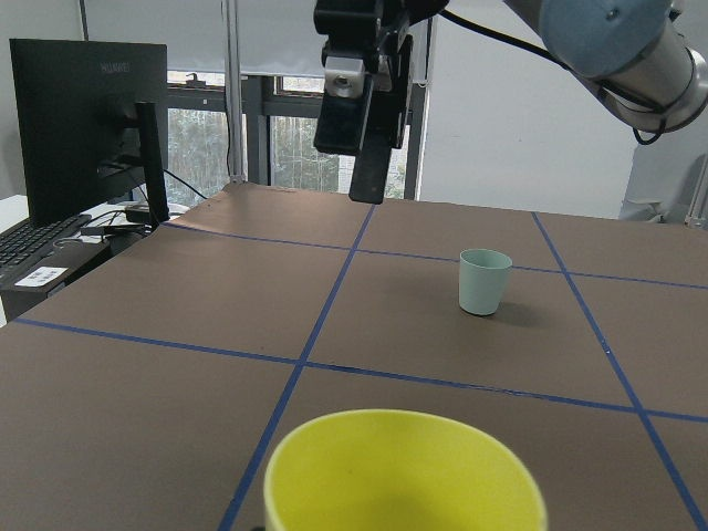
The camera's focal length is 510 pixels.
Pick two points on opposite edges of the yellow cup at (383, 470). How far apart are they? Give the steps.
True size ≈ 8.0 cm
Endpoints: (267, 470), (526, 470)
Size in the image = 526 - 267 = 259 px
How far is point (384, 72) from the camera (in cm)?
27.4
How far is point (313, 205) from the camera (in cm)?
124.4
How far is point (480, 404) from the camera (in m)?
0.582
